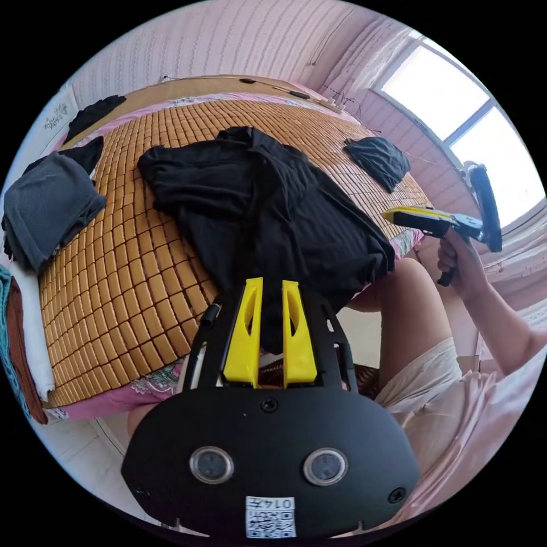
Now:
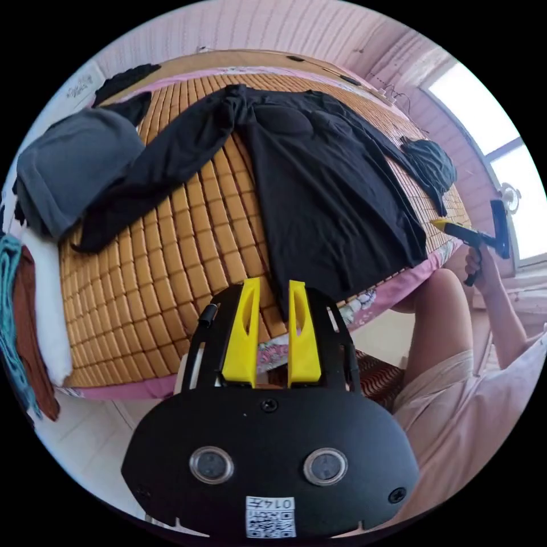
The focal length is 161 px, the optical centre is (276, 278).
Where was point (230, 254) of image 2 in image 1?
[154, 277]
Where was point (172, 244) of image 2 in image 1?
[114, 273]
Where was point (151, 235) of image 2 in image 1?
[100, 267]
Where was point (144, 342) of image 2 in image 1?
[99, 357]
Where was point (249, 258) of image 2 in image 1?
[169, 279]
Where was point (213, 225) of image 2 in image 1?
[142, 254]
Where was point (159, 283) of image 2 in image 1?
[106, 306]
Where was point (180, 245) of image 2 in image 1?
[119, 273]
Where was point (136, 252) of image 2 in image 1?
[90, 282]
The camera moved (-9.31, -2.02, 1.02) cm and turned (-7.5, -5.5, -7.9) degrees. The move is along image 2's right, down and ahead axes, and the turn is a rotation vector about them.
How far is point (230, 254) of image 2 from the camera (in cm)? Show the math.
In image 1: (154, 277)
Lens distortion: too large to triangulate
Estimated depth ≈ 19.0 cm
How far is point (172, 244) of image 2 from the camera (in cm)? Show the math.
In image 1: (114, 273)
Lens distortion: too large to triangulate
Estimated depth ≈ 17.6 cm
